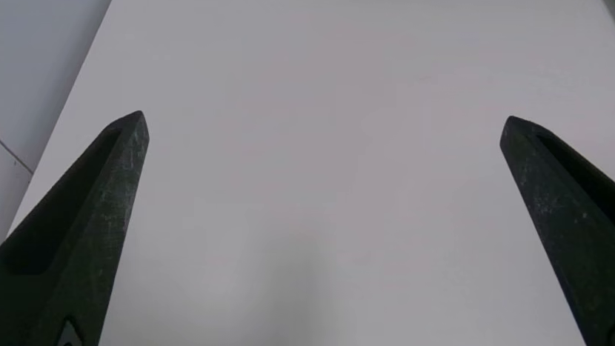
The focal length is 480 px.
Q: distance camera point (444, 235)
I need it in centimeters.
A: Around 27.0 cm.
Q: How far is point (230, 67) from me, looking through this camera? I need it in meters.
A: It's 0.366 m away.
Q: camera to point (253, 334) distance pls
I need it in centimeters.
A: Close to 25.2 cm.
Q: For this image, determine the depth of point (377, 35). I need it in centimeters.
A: The depth is 36.6 cm.
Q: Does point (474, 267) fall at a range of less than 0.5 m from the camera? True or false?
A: True
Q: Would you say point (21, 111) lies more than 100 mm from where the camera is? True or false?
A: True
